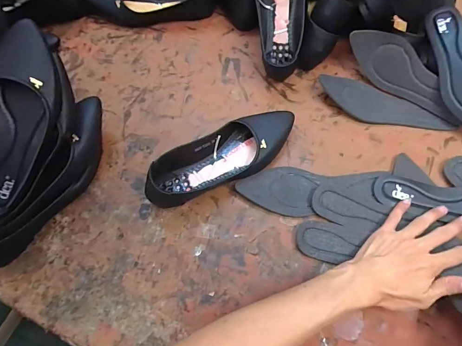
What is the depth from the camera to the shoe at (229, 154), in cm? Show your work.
Edges: (145, 188), (293, 124)
Real span across the line of sight ≈ 25.0 cm
Apparent span = √((293 - 145)² + (188 - 124)²) = 161 px
Focal length ≈ 310 px
Distance from the camera = focal length × real span / apparent span = 310 × 25.0 / 161 = 48.1 cm
